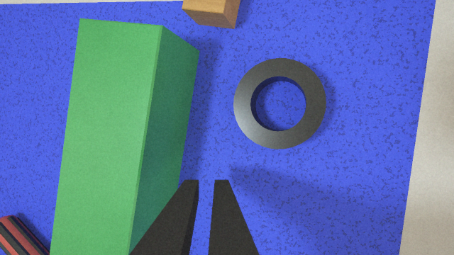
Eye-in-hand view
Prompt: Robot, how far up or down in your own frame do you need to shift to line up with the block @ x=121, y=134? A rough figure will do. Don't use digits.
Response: Up: three centimetres

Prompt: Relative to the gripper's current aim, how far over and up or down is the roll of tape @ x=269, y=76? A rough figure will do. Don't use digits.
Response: Right: four centimetres and up: six centimetres

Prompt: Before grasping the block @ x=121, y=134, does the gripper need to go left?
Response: Yes

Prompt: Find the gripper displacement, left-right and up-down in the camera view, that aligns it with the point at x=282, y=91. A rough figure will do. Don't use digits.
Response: Right: five centimetres and up: five centimetres

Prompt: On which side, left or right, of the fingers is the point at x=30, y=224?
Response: Left

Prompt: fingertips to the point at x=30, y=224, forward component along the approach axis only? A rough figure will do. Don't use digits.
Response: Seven centimetres

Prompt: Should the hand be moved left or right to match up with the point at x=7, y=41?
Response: Left

